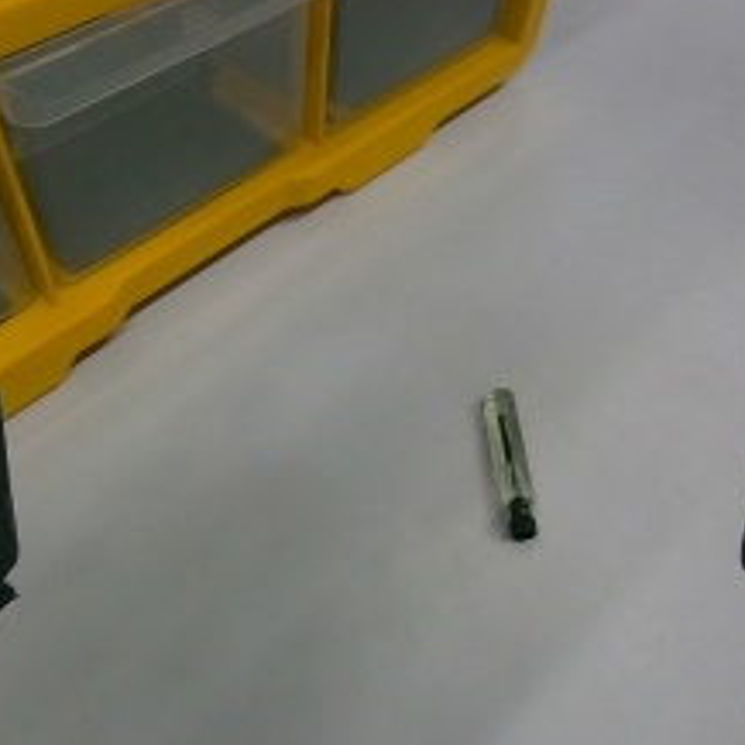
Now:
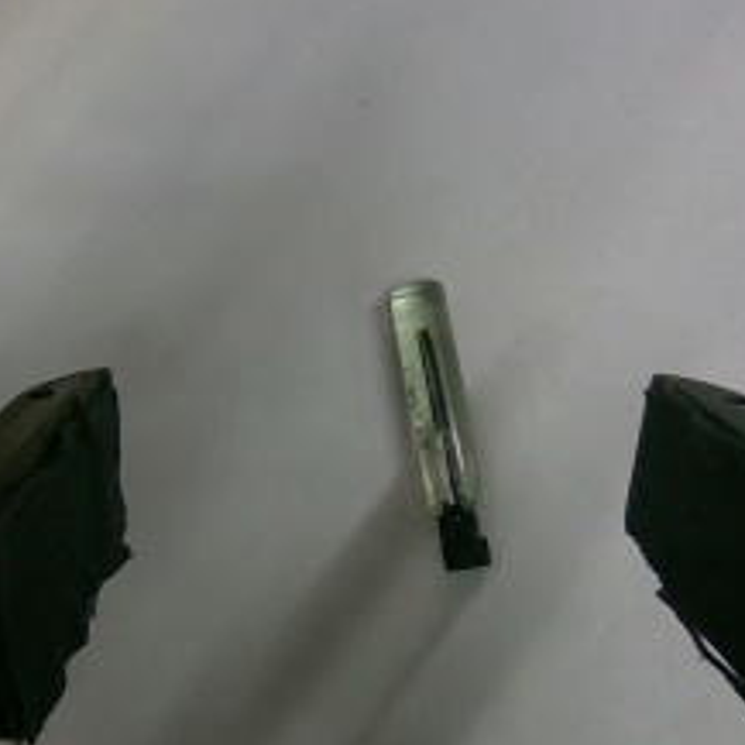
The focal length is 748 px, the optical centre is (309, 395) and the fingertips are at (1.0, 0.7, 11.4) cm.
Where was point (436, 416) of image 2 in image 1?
[507, 457]
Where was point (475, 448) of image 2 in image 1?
[530, 480]
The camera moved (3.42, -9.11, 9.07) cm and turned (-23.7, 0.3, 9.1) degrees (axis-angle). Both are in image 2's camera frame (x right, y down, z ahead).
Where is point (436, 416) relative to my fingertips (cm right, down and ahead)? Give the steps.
Same point in image 1: (507, 457)
Lens distortion: small
Without the rotation = (507, 457) rotated by (23.7, -0.3, -9.1) degrees = (497, 104)
Parallax in y = 104 - 416 = -312 px
Pixels from centre = 104 - 395 = -291 px
Depth = (focal length · move down - pixels from centre · move ahead) / parallax = (748 · (-9.11) - (-291) · 9.07) / (-312) = (-6814.28 - (-2639.37)) / (-312) = -4174.91 / (-312) = 13.4 cm
Right of the camera = (x - centre x) · depth / focal length = (436 - 309) · 13.4 / 748 = 2.3 cm
Down from the camera = (y - centre y) · depth / focal length = (416 - 395) · 13.4 / 748 = 0.4 cm
Offset = (right, down, depth) - fingertips = (2.3, 0.4, 13.4) - (1.0, 0.7, 11.4) = (1.3, -0.3, 2.0) cm
Is that point where the fingertips would close? no
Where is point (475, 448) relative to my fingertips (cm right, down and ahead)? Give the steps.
Same point in image 1: (530, 480)
Lens distortion: small
Without the rotation = (530, 480) rotated by (23.7, -0.3, -9.1) degrees = (522, 126)
Parallax in y = 126 - 448 = -322 px
Pixels from centre = 126 - 395 = -269 px
Depth = (focal length · move down - pixels from centre · move ahead) / parallax = (748 · (-9.11) - (-269) · 9.07) / (-322) = (-6814.28 - (-2439.83)) / (-322) = -4374.45 / (-322) = 13.6 cm
Right of the camera = (x - centre x) · depth / focal length = (475 - 309) · 13.6 / 748 = 3.0 cm
Down from the camera = (y - centre y) · depth / focal length = (448 - 395) · 13.6 / 748 = 1.0 cm
Offset = (right, down, depth) - fingertips = (3.0, 1.0, 13.6) - (1.0, 0.7, 11.4) = (2.0, 0.3, 2.2) cm
Is that point where the fingertips would close? no
